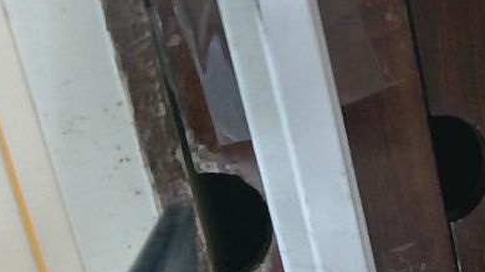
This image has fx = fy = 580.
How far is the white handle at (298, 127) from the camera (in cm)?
17.0
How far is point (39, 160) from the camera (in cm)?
18.3
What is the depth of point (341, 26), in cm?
18.9
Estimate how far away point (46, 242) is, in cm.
18.7
